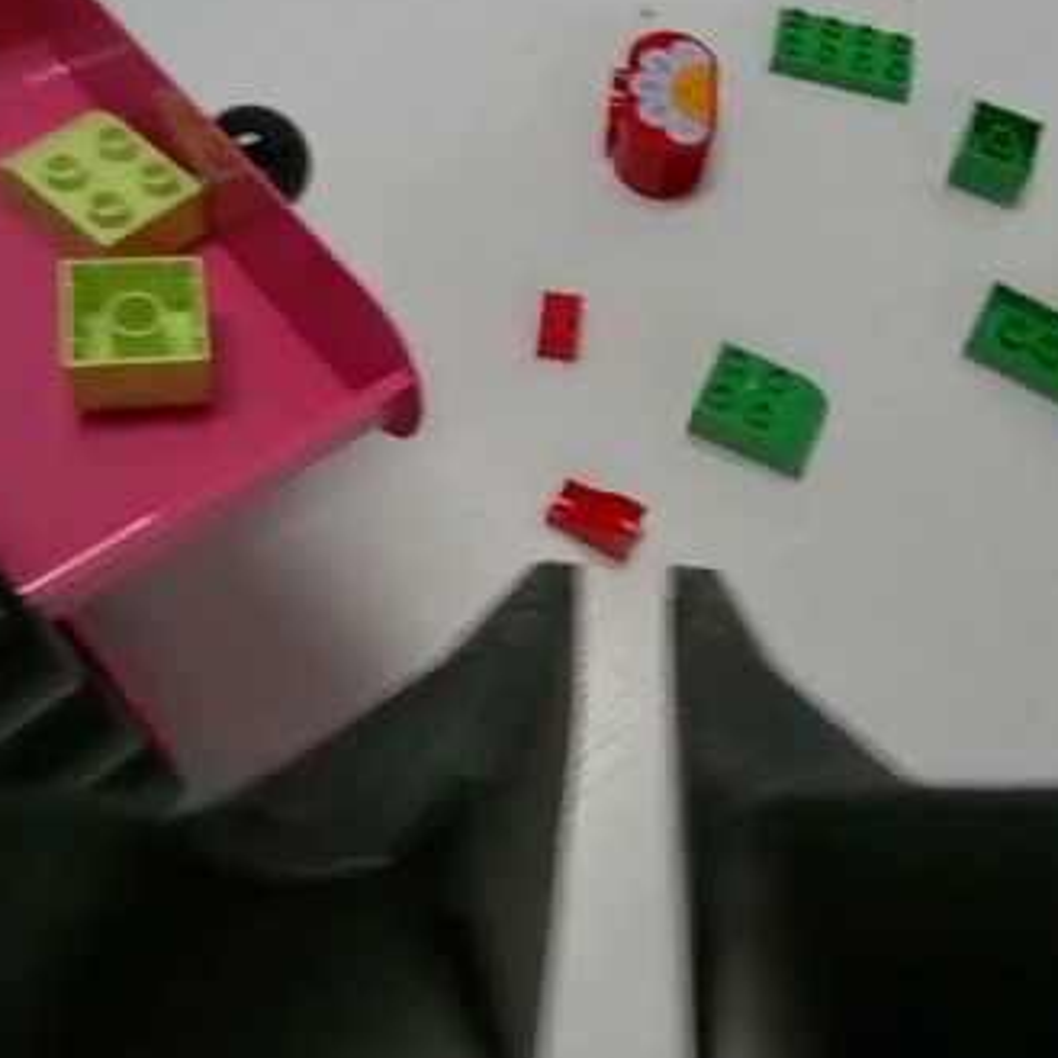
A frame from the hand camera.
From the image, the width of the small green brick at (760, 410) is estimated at 4.5cm.
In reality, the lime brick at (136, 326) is 3.2cm wide.
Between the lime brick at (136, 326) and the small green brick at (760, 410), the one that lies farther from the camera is the small green brick.
